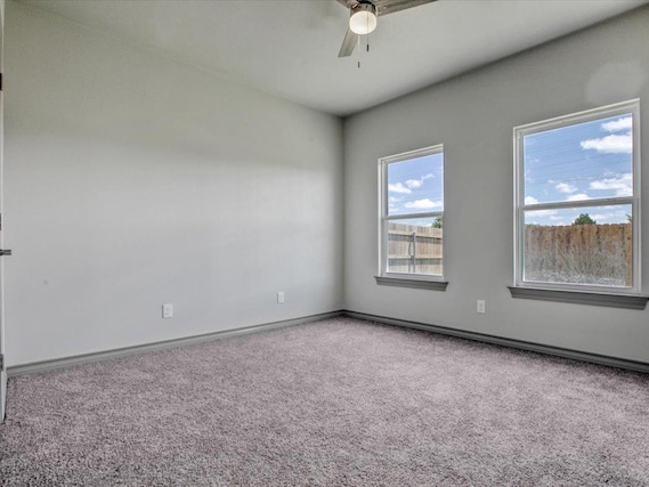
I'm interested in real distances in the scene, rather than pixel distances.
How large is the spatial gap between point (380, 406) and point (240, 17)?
2.82 metres

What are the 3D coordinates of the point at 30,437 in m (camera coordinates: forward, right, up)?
(1.82, -1.39, -0.91)

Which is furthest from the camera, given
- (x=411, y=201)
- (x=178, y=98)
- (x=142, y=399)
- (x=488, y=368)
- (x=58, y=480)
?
(x=411, y=201)

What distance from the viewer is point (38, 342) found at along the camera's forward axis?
2.76 m

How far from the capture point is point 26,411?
2109mm

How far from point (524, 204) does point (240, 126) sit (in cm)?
282

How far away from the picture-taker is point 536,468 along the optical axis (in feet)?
5.18

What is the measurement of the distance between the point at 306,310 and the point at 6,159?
305 cm

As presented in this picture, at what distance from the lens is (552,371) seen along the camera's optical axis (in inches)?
109

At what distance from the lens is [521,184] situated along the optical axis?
3.39m

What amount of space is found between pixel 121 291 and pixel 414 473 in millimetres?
2635

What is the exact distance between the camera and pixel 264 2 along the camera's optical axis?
2662 millimetres

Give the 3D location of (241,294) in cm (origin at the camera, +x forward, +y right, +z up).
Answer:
(394, -85, -53)

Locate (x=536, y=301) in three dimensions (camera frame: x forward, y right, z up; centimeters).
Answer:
(326, 180, -49)

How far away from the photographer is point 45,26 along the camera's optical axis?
2802mm

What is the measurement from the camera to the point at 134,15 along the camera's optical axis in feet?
9.25

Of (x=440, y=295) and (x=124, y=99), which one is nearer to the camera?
(x=124, y=99)

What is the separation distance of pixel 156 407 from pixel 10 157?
2012 millimetres

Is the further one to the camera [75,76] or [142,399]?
[75,76]

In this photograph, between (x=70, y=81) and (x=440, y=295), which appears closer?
(x=70, y=81)

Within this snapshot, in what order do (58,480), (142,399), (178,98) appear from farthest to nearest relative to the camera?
(178,98), (142,399), (58,480)

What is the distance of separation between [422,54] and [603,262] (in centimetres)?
224

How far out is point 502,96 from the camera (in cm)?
345
